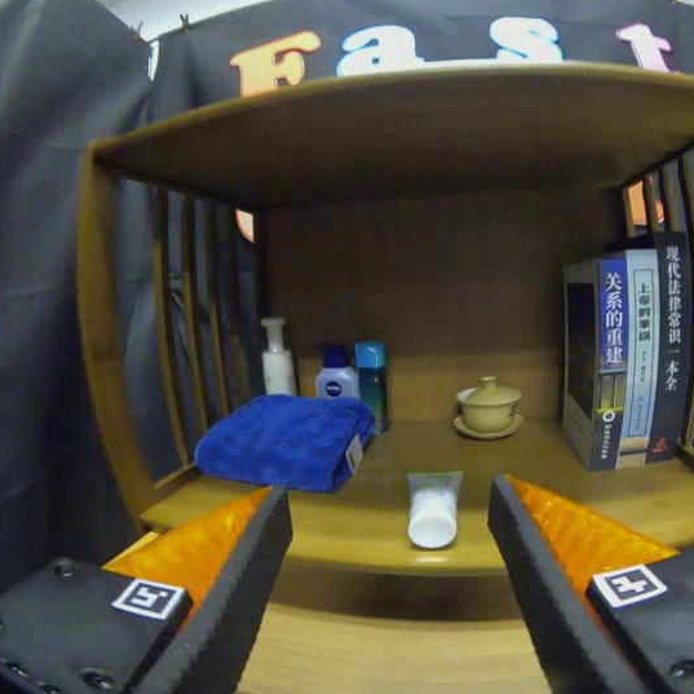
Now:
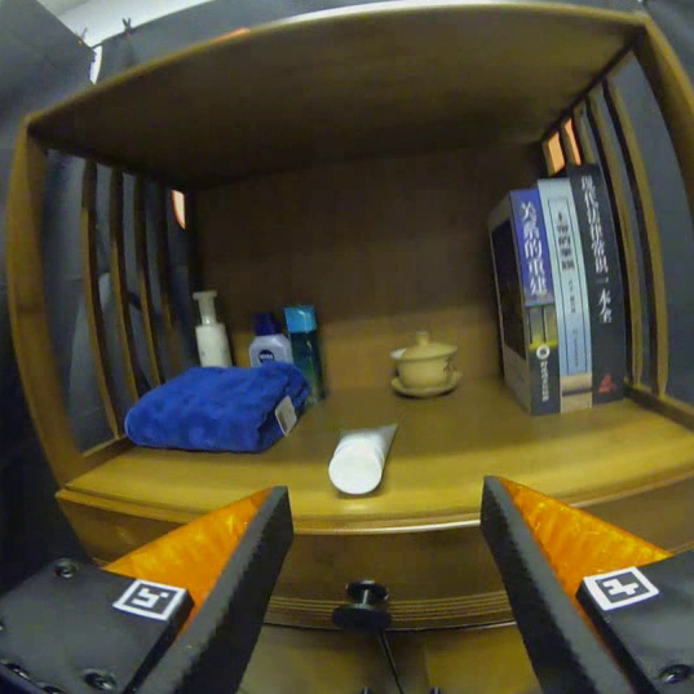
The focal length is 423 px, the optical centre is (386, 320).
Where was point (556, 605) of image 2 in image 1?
on the gripper
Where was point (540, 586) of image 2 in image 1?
on the gripper
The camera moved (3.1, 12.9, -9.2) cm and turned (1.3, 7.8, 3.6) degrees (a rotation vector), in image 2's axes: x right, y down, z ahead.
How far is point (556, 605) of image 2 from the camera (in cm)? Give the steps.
Same point in image 1: it moves with the camera, so can't triangulate
Estimated depth ~ 6.4 cm
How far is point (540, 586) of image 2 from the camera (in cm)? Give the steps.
Same point in image 1: it moves with the camera, so can't triangulate
Estimated depth ~ 7.3 cm
